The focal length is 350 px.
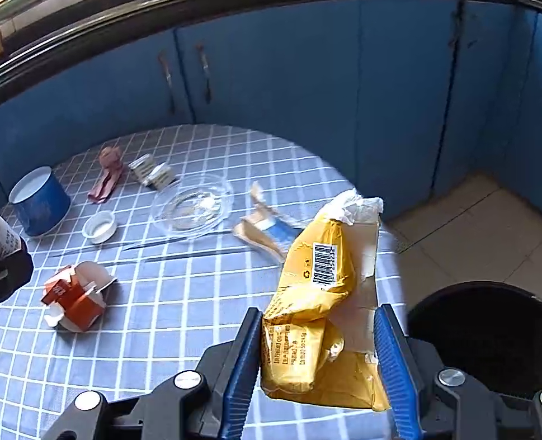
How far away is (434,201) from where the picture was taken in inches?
46.73

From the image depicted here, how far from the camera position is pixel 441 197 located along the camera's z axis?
3.933 ft

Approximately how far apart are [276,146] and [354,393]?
0.359 meters

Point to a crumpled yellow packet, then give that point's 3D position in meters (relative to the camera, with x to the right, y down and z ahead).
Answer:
[319,312], at (0.016, 0.031, 0.110)

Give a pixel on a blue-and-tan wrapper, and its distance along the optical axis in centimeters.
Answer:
[263, 233], 28.4 centimeters

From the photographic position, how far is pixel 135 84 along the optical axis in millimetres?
503

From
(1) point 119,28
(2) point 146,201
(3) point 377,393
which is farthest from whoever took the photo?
(1) point 119,28

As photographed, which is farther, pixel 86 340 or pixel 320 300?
pixel 86 340

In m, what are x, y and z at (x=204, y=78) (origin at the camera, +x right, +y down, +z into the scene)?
(-0.121, -0.245, 0.558)

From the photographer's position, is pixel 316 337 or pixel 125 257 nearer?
pixel 316 337

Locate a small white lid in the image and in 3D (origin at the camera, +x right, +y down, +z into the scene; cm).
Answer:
[100,226], at (-19.5, 0.7, 35.8)

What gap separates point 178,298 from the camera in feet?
0.914

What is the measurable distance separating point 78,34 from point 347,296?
0.560 m

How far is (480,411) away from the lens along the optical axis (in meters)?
0.055

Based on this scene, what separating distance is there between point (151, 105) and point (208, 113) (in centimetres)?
11.0

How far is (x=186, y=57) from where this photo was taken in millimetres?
520

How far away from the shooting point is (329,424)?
7.41 inches

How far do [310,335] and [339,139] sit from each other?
0.738 meters

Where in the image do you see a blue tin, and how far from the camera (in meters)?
(38, 201), 0.351 meters

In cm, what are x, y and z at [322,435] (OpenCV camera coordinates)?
(2.8, 13.5, 18.3)

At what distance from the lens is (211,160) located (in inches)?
16.75

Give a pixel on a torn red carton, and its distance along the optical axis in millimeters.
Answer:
(73, 292), 265 millimeters

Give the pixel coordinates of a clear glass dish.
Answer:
[196, 206]
